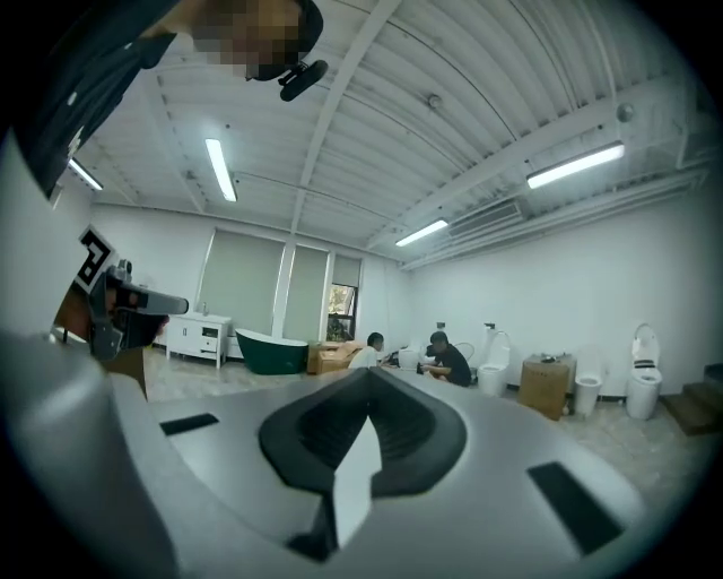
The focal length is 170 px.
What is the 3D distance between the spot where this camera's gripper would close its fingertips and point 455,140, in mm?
2214

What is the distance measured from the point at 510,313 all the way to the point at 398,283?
9.217 feet

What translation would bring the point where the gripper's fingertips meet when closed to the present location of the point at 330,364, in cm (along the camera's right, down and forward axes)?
(-51.1, 109.6, 221.4)

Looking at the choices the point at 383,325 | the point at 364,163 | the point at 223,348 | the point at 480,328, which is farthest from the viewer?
the point at 383,325

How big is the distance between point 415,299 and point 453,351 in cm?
254.4

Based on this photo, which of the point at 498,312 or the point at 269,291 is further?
the point at 269,291

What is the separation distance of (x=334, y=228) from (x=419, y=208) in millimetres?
1855

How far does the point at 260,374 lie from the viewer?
2347 millimetres

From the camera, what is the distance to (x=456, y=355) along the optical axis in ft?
6.757

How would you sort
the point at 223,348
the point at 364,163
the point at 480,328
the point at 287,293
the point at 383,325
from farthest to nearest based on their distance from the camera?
the point at 383,325, the point at 287,293, the point at 480,328, the point at 223,348, the point at 364,163

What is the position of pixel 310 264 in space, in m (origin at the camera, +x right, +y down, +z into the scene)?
(-1.261, -0.498, 3.711)

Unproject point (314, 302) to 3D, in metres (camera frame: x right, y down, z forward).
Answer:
(-1.130, 0.363, 3.640)

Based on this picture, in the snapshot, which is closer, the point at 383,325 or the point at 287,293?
the point at 287,293

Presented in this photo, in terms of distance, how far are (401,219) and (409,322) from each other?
2.857 meters

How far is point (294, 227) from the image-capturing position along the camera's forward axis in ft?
10.322

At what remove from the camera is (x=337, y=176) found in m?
2.084

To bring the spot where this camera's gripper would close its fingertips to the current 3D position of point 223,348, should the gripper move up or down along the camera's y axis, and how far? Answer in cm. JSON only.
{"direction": "down", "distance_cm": 107.6}

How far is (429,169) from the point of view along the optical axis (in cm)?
179.7

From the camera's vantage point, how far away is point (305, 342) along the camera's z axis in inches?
133.29

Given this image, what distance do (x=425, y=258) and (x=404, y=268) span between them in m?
0.823

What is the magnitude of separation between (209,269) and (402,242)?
12.853 feet

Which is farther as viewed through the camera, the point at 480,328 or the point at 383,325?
the point at 383,325

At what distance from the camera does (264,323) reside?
10.145 feet

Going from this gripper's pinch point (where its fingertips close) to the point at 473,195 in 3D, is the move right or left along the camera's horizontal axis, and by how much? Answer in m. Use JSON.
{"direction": "right", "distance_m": 1.600}

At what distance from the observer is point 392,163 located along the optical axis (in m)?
1.799

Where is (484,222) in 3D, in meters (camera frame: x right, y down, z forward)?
(1.893, -1.024, 2.307)

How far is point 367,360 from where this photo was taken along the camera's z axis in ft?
6.728
